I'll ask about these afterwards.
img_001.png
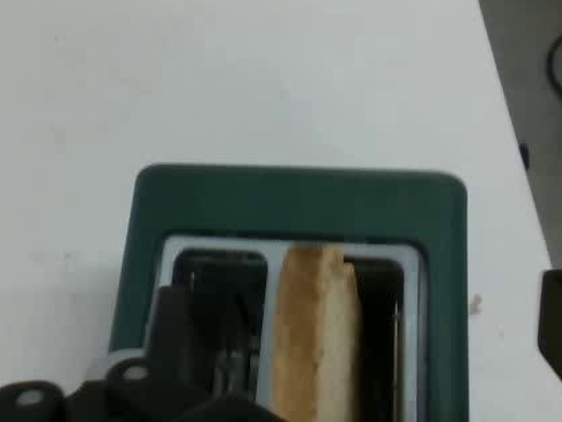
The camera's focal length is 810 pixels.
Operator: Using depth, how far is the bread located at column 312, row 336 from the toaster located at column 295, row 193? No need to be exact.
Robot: 8 centimetres.
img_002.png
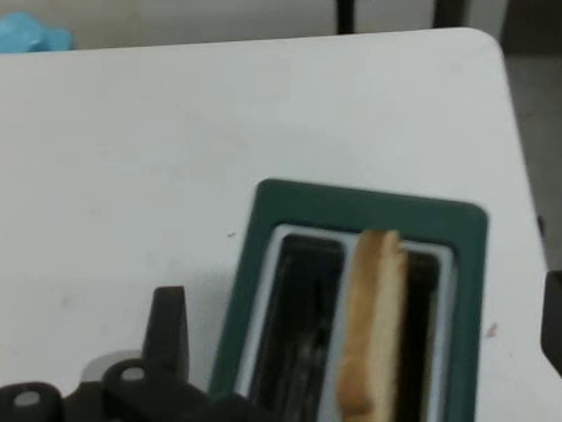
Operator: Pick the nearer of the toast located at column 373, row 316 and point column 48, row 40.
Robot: The toast located at column 373, row 316.
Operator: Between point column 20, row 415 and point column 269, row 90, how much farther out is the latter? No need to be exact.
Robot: 58 centimetres.
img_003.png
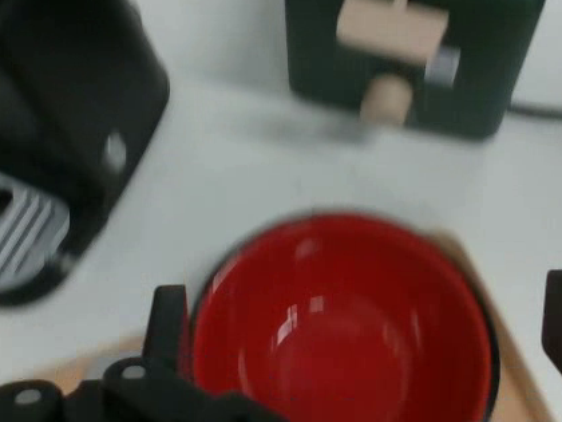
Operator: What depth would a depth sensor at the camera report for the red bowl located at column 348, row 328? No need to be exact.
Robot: 46 centimetres.
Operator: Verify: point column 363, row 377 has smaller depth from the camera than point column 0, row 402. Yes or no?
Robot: No.
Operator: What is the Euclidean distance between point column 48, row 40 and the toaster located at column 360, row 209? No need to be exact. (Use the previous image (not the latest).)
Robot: 54 centimetres.
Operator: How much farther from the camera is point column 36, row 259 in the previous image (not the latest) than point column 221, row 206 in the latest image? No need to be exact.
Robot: 10 centimetres.
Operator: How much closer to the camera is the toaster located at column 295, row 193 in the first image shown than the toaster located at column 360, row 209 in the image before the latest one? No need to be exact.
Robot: 13 centimetres.
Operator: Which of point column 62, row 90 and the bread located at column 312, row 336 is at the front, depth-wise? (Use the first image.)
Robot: The bread located at column 312, row 336.
